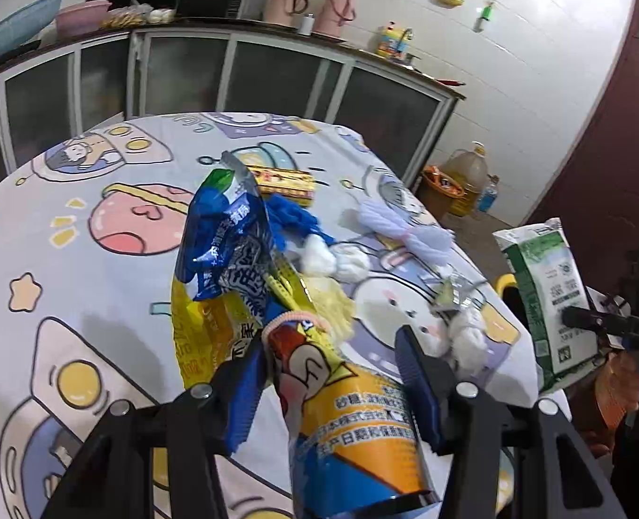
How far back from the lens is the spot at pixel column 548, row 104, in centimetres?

~129.2 cm

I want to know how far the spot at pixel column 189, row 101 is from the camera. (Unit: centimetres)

~128.5 cm

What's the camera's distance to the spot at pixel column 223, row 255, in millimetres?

~123 mm

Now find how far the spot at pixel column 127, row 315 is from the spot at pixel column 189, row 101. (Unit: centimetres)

~149.3 cm

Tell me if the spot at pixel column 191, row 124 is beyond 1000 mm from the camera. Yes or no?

No

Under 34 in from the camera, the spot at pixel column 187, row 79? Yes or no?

No

